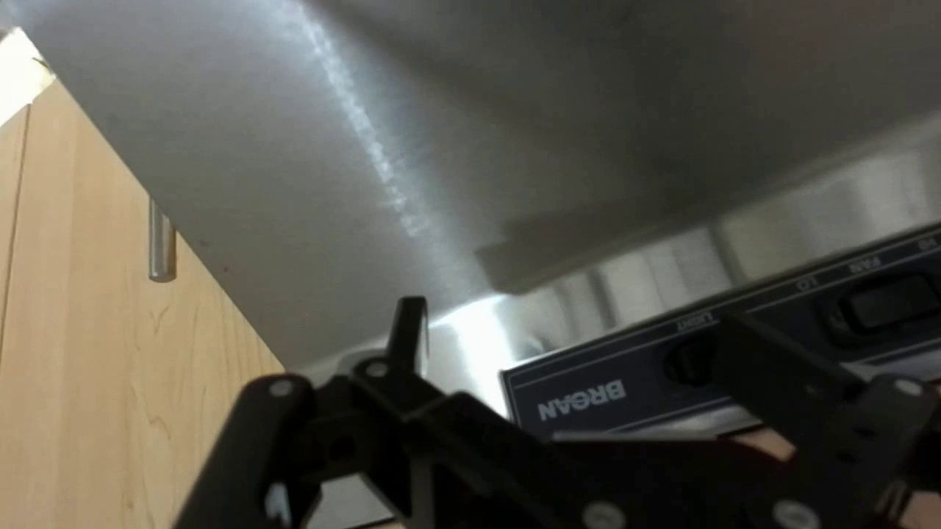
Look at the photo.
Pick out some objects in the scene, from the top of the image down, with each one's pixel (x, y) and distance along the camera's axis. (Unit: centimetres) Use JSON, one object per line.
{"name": "stainless steel range hood", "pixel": [551, 175], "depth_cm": 16.1}
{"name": "light wood cabinet", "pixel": [117, 385], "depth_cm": 29.2}

